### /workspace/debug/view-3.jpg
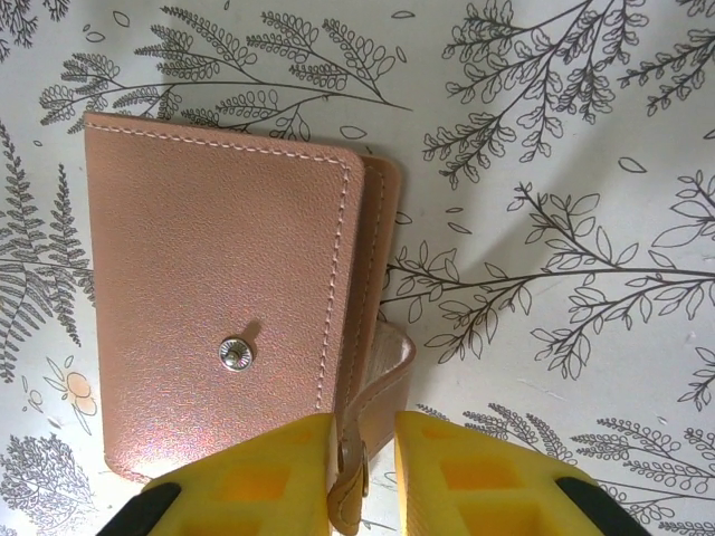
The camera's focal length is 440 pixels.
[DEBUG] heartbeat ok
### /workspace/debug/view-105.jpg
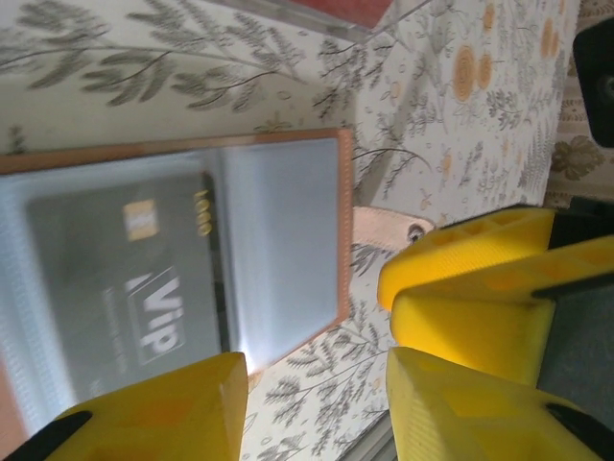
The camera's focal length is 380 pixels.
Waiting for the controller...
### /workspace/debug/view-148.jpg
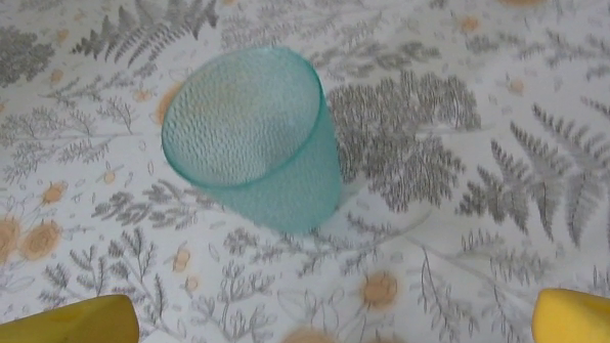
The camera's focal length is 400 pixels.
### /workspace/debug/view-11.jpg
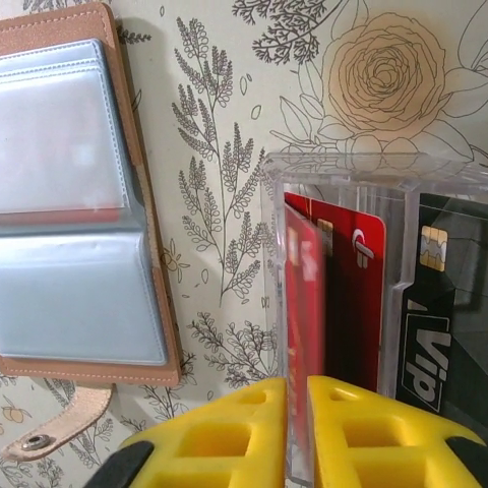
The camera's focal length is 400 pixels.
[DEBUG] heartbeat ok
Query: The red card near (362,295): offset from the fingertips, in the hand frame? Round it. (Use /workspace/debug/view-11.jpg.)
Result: 1 inch to the right, 0 inches up, 1 inch forward
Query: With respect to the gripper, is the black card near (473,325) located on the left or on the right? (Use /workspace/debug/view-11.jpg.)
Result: right
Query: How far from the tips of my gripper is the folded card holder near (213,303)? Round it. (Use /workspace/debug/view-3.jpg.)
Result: 2 inches
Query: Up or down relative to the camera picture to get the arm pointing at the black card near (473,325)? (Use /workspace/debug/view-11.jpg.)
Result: up
